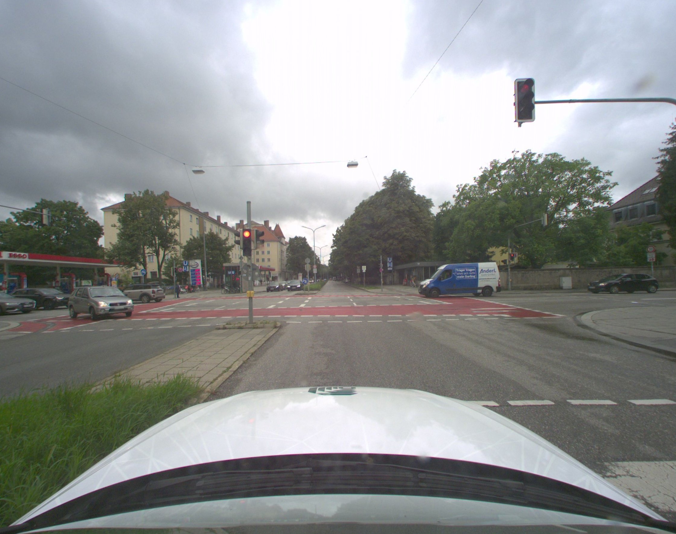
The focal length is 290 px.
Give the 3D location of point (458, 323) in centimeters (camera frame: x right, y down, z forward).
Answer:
(387, 182, 946)

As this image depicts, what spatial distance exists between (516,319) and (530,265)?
21.2 metres

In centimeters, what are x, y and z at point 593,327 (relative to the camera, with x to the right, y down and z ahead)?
(717, 169, 839)

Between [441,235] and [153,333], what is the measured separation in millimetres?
35823

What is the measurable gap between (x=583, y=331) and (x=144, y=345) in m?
11.4

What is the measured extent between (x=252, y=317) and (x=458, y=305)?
1022cm

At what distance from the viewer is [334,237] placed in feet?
240

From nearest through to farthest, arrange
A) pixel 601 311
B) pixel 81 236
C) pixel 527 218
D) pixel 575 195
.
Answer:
pixel 601 311, pixel 575 195, pixel 527 218, pixel 81 236

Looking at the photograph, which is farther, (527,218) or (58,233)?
(58,233)

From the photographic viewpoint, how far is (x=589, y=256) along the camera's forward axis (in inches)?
1030

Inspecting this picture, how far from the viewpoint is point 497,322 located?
9.61 metres

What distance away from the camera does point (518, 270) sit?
2684 cm

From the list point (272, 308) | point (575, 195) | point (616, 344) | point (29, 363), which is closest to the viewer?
point (29, 363)

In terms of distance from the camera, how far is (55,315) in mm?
15577

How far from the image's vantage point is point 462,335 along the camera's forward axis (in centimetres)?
751

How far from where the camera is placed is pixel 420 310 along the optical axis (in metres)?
12.9

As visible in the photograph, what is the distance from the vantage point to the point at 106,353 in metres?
6.37

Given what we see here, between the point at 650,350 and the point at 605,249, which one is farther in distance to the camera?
the point at 605,249

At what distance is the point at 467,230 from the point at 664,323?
18.6 m

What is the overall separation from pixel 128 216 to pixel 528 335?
43722 millimetres

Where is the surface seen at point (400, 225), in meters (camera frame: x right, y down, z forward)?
(9.99, -6.53, 47.15)

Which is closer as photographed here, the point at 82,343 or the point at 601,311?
the point at 82,343

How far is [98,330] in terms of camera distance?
985cm
